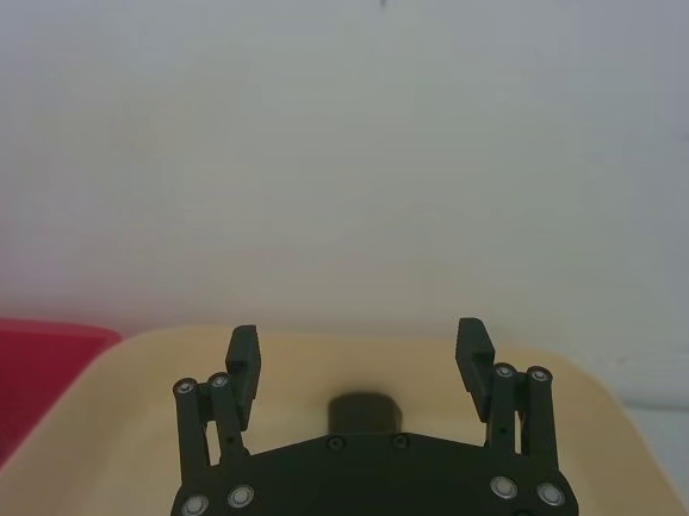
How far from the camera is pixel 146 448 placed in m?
0.350

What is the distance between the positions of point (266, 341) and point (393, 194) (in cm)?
14.5

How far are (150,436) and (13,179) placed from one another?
22.7 cm

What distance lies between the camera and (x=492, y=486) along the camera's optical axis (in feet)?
0.346

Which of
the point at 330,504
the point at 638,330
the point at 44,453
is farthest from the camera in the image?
the point at 638,330

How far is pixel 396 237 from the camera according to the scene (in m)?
0.334

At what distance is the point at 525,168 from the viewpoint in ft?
0.955

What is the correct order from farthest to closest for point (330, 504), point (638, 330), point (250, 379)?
point (638, 330) → point (250, 379) → point (330, 504)

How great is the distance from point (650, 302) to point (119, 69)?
0.393 m

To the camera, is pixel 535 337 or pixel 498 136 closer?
pixel 498 136

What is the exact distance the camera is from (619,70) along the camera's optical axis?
9.98 inches

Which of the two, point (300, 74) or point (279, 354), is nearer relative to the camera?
point (300, 74)

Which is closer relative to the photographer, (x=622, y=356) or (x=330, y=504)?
(x=330, y=504)

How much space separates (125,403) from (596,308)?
352 mm

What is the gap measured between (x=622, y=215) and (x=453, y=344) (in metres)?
0.140

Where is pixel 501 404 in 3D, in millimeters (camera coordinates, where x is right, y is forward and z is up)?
(47, 141, -44)

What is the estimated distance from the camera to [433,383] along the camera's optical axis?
35.2 centimetres

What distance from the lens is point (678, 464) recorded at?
0.340 meters

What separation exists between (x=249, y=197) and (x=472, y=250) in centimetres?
16.3

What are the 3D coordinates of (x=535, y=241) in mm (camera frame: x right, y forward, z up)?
(129, 316, 11)

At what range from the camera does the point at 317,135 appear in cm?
30.4

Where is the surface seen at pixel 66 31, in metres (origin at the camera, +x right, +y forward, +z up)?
(-0.180, 0.295, 0.147)

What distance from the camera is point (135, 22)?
28.5 centimetres
